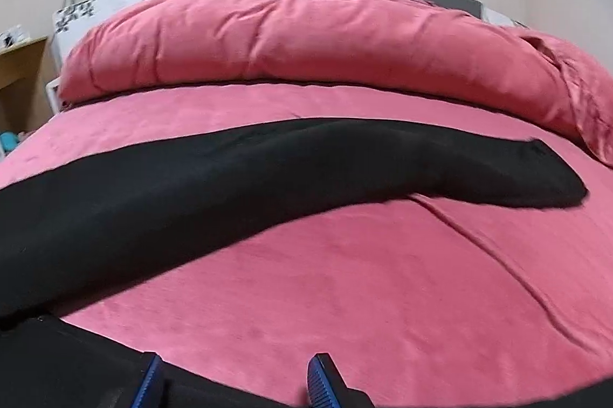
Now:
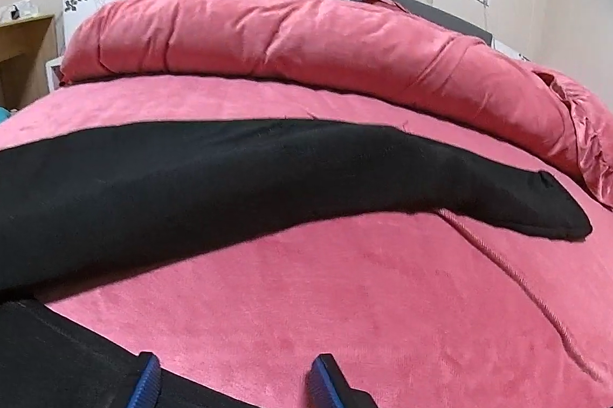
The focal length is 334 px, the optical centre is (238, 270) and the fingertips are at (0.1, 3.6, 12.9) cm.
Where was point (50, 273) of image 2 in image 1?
[62, 290]
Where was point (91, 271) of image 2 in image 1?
[96, 285]
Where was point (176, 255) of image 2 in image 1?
[166, 265]
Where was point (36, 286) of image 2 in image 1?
[52, 302]
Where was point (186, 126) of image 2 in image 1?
[175, 143]
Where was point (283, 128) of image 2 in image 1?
[261, 134]
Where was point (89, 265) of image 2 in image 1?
[93, 280]
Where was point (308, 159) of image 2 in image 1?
[283, 162]
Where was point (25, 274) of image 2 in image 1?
[39, 293]
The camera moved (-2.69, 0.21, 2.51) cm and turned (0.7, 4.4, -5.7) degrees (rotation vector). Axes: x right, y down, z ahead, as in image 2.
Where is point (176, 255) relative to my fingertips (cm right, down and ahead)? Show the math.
In image 1: (166, 265)
Lens distortion: small
With the camera's turn undone = (166, 265) rotated by (-0.7, -4.4, 5.7) degrees = (139, 260)
Parallax in x = 139 - 176 = -37 px
Pixels from centre = 139 - 238 = -99 px
Depth = (focal length × move right - pixels from centre × move ahead) / parallax = (334 × (-2.69) - (-99) × 2.51) / (-37) = (-898.46 - (-248.49)) / (-37) = -649.97 / (-37) = 17.6 cm
Right of the camera = (x - centre x) × depth / focal length = (176 - 238) × 17.6 / 334 = -3.3 cm
Down from the camera = (y - centre y) × depth / focal length = (255 - 270) × 17.6 / 334 = -0.8 cm
From the fingertips = (right, down, depth) - fingertips = (-3.3, -0.8, 17.6) - (0.1, 3.6, 12.9) = (-3.4, -4.4, 4.7) cm
Between the fingers? no
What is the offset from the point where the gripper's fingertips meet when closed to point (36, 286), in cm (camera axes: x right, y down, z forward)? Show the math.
In image 1: (52, 302)
Lens distortion: too large to triangulate
Depth ≈ 14.1 cm
Right of the camera ≈ -9.8 cm
Down from the camera ≈ 0.7 cm
From the fingertips = (right, down, depth) - fingertips = (-9.8, 0.7, 14.1) - (0.1, 3.6, 12.9) = (-9.9, -2.9, 1.2) cm
Between the fingers? no
